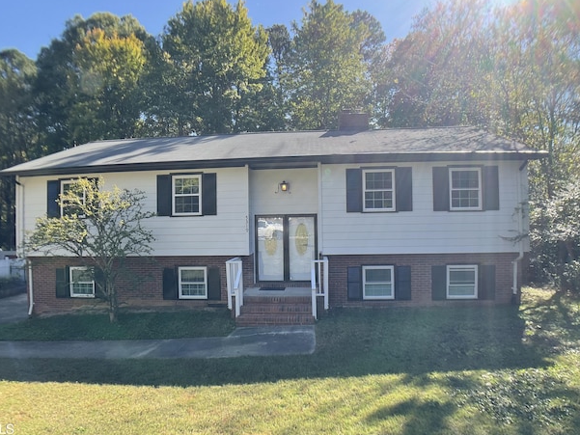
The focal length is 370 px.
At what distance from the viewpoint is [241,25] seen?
80.7ft

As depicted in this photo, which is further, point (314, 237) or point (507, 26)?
point (507, 26)

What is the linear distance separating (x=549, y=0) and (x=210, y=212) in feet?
39.9

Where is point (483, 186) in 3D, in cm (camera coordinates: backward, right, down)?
(-942, 488, -78)

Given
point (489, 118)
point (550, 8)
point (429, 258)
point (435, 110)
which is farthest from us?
point (435, 110)

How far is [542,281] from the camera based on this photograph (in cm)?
1215

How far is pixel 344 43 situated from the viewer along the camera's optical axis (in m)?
25.4

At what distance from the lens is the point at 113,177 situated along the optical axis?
1023 centimetres

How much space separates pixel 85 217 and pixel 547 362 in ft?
34.5

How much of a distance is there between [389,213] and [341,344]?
12.7 ft

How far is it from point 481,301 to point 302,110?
723 inches

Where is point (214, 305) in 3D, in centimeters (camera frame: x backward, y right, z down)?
(-1006, -204, 238)

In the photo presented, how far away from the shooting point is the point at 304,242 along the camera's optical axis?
1064 cm

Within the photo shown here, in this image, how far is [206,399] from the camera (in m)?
4.94

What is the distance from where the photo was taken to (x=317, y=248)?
1054 cm

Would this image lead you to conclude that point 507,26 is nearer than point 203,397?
No

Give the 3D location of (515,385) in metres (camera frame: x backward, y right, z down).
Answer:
(-5.07, 3.07, 2.29)

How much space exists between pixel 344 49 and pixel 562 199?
19.9 metres

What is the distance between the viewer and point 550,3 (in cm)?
1155

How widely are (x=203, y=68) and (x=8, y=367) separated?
19.9 meters

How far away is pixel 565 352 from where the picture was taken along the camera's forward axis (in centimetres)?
633

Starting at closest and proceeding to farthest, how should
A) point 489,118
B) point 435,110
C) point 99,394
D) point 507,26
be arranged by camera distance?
point 99,394 < point 507,26 < point 489,118 < point 435,110

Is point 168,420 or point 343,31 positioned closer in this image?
point 168,420
